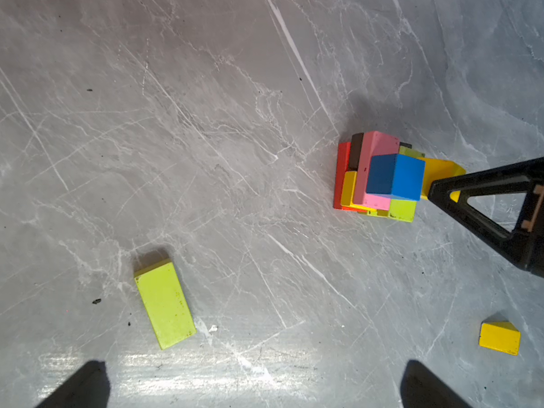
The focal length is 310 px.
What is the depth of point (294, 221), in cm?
28.9
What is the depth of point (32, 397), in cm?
22.7
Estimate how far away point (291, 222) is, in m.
0.29
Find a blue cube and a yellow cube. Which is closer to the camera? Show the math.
Blue cube: at (394, 170), depth ≈ 23.2 cm
Yellow cube: at (500, 335), depth ≈ 37.8 cm
Depths: 23.2 < 37.8
Closer: blue cube
